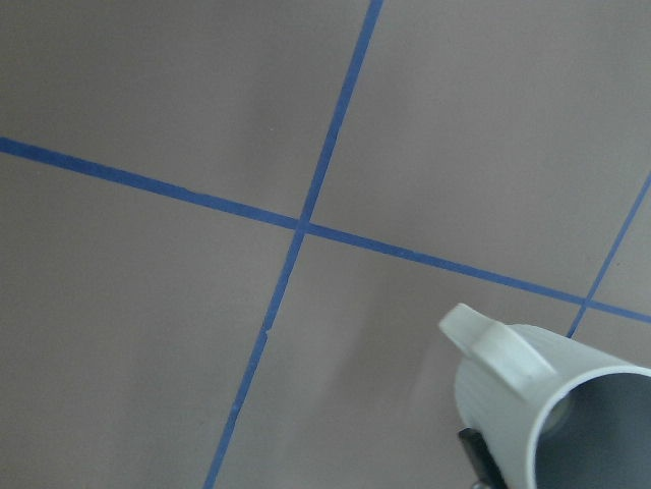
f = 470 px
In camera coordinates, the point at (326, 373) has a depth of 47.5 cm.
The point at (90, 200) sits 34.5 cm from the camera.
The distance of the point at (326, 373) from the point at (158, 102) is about 29.3 cm.
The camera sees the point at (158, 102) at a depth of 34.0 cm.
